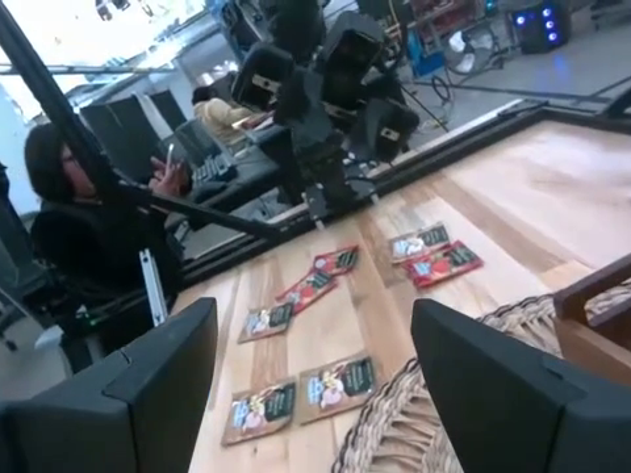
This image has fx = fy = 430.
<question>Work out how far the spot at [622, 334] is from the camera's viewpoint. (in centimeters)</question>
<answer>30.2 cm</answer>
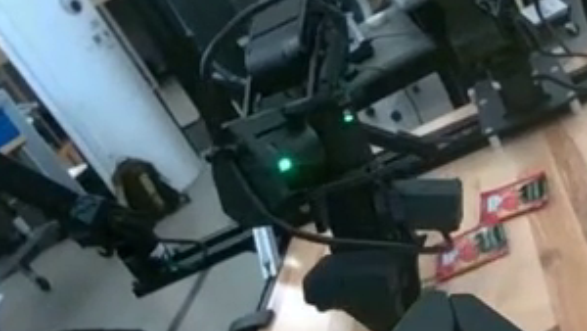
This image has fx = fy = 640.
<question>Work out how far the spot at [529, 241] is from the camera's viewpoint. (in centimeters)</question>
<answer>56.8 cm</answer>
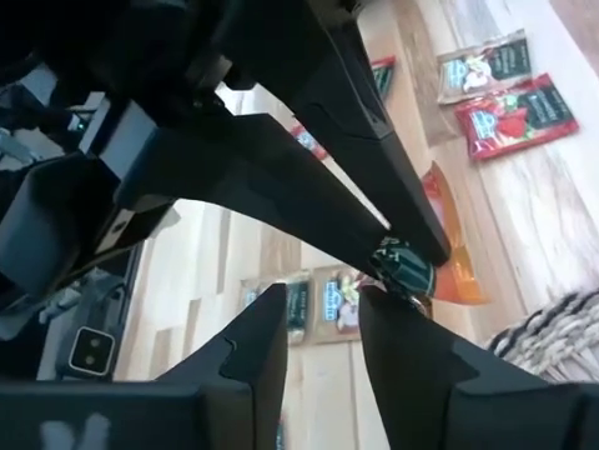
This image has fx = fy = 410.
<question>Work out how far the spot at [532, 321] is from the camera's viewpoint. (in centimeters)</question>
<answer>25.7 cm</answer>
